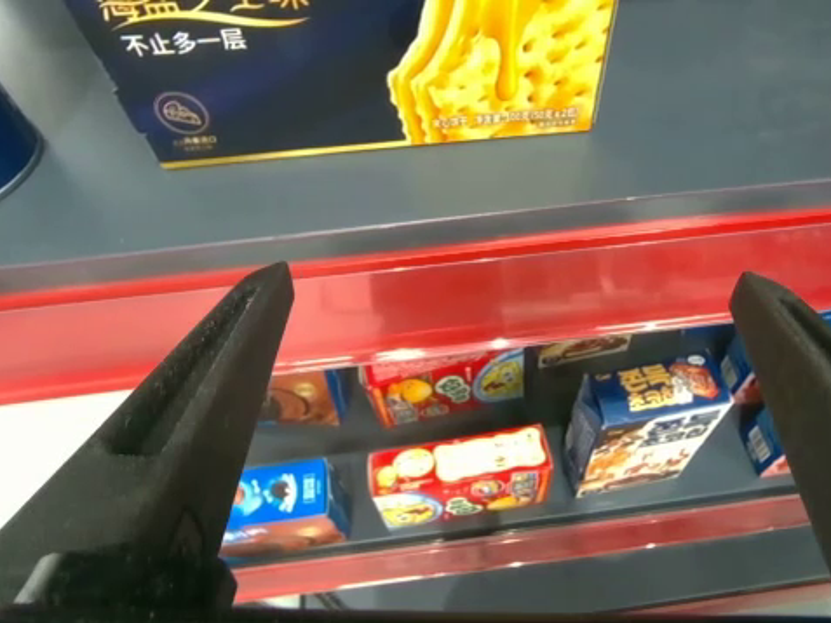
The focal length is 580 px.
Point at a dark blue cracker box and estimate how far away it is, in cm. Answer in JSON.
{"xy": [650, 408], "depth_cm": 42.3}
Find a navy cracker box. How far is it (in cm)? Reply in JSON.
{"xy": [255, 79], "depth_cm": 17.7}
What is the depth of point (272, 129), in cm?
19.4
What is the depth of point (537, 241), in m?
0.186
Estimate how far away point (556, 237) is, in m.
0.187
